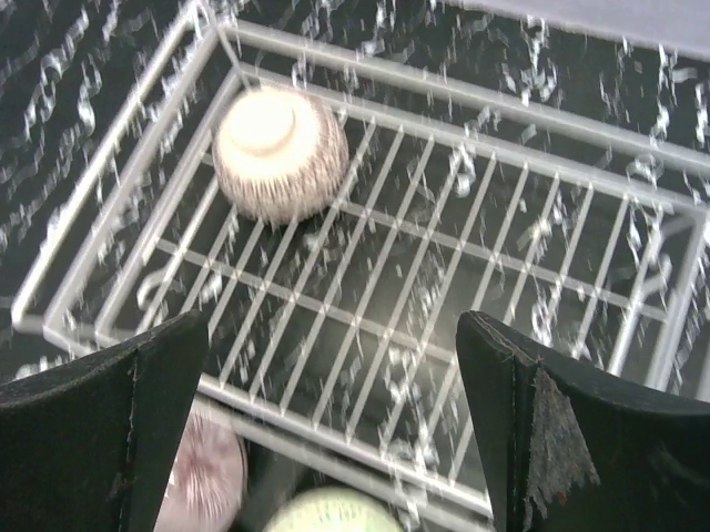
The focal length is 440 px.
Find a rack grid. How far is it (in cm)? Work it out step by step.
Position in the image: (334, 309)
Edges: (112, 128), (668, 384)
Span in pixels = sqrt((668 - 112)^2 + (384 - 128)^2) = 612 px
Actual span: about 56.1 cm
Depth = focal length * actual span / span in pixels = 440 * 56.1 / 612 = 40.3 cm
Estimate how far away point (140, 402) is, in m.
0.099
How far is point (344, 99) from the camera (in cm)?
42.9
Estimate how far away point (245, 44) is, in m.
0.453
